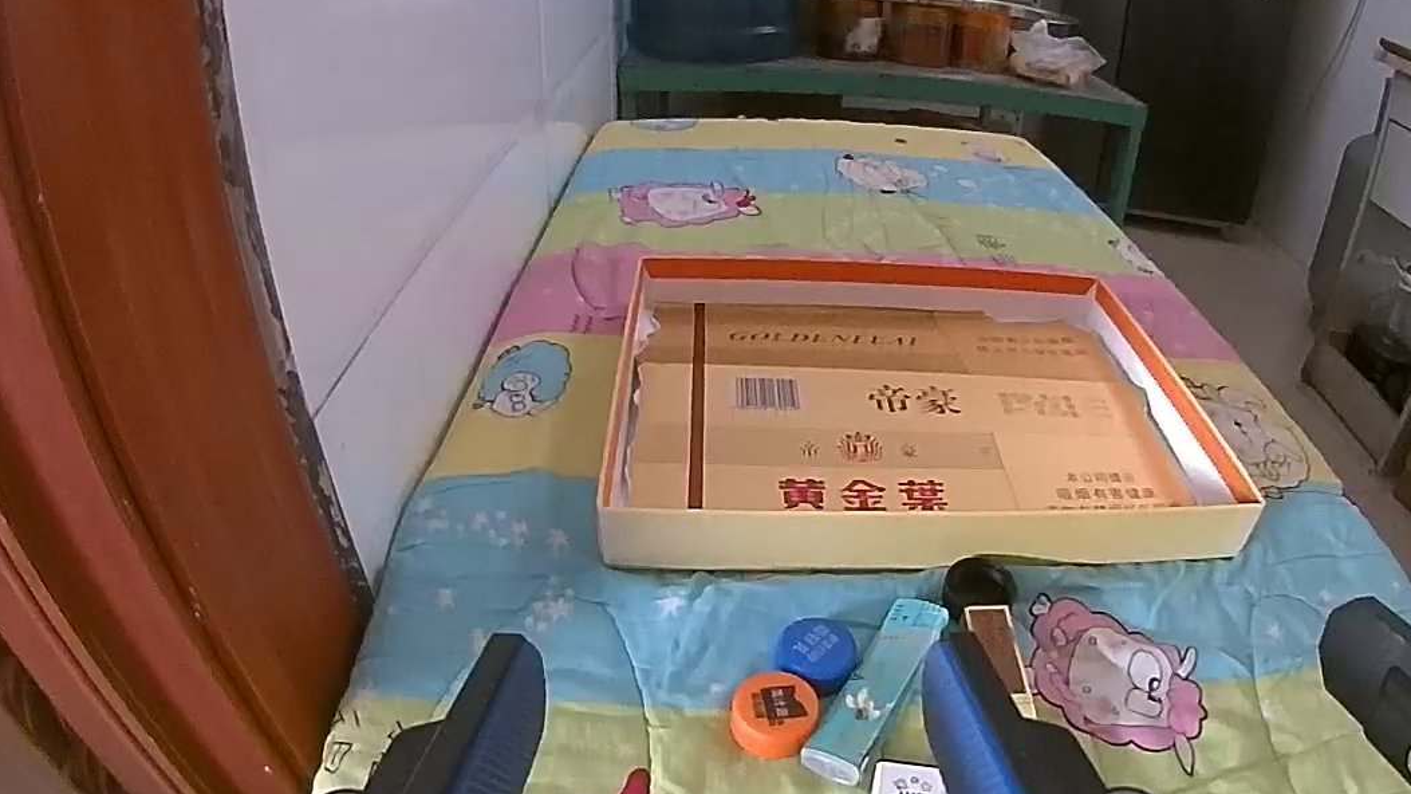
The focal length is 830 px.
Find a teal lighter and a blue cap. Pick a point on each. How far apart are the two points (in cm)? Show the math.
Teal lighter: pixel (871, 690), depth ≈ 27.7 cm
Blue cap: pixel (815, 653), depth ≈ 28.7 cm
Difference across the image ≈ 2.2 cm
Depth difference = 28.7 − 27.7 = 1.0 cm
Straight-line distance = √(difference across the image² + depth difference²) = √(2.2² + 1.0²) = 2.4 cm
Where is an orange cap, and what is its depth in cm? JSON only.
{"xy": [771, 714], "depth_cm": 26.7}
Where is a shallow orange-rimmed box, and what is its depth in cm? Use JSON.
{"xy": [935, 539], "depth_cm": 32.2}
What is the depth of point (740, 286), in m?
0.503
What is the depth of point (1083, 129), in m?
2.145
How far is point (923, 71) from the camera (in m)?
1.130
